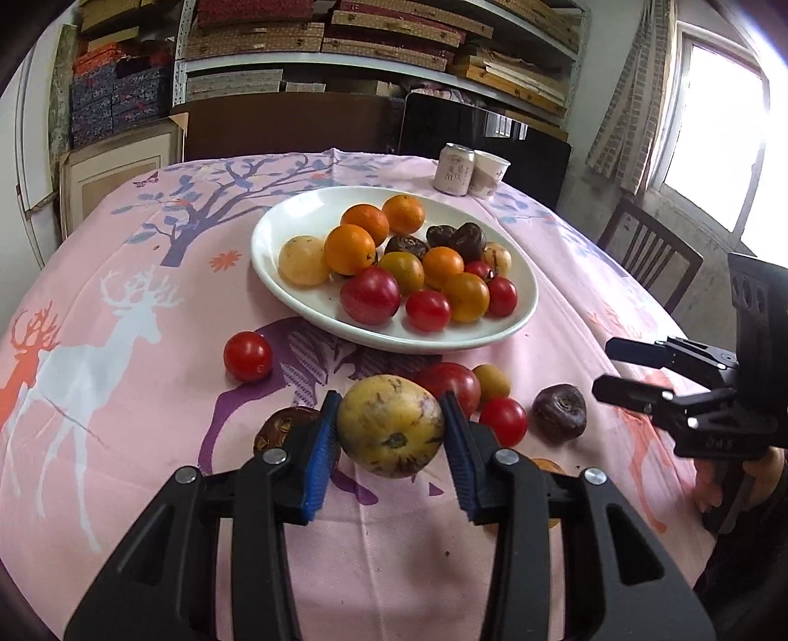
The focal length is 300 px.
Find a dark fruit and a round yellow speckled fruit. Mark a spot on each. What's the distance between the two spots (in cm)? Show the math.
Dark fruit: at (560, 412), depth ≈ 16.6 cm
Round yellow speckled fruit: at (390, 425), depth ≈ 9.5 cm
Gap in the image plane ≈ 11.1 cm
Depth gap = 16.6 - 9.5 = 7.1 cm
Straight-line distance = √(gap in the image plane² + depth gap²) = √(11.1² + 7.1²) = 13.2 cm
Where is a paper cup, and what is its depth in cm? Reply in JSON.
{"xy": [488, 174], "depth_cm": 48.6}
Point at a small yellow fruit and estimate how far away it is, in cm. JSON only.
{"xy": [493, 381], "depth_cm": 17.4}
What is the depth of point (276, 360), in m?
0.186
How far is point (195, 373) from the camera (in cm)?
16.3
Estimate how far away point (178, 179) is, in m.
0.399
